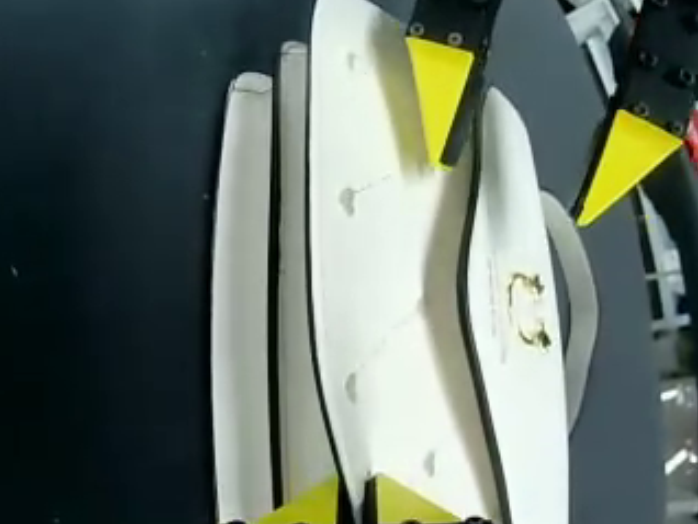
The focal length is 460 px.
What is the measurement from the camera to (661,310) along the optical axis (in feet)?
6.55

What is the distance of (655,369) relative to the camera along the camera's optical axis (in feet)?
1.21

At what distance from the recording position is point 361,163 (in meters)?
0.12

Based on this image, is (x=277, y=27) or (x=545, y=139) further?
(x=545, y=139)

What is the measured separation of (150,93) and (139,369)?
0.327 ft

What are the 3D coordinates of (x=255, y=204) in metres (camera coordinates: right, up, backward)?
(-0.033, 0.020, -0.162)

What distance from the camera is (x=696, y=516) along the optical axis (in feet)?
3.45

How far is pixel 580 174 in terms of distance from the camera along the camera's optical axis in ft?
1.16

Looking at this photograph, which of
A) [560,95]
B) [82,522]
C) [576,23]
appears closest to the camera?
[82,522]

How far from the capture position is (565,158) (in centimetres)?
34.3

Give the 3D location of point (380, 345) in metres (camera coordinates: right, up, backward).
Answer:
(0.007, -0.020, -0.108)

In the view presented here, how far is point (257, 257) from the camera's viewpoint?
6.15 inches

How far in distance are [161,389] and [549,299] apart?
0.13 meters

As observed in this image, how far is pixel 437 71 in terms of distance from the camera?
128 mm

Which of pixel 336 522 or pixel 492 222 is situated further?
pixel 492 222

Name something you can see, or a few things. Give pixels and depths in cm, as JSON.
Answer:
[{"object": "strap", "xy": [576, 310], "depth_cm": 27.9}]

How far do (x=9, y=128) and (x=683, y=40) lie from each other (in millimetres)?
216

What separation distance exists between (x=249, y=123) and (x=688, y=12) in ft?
0.53
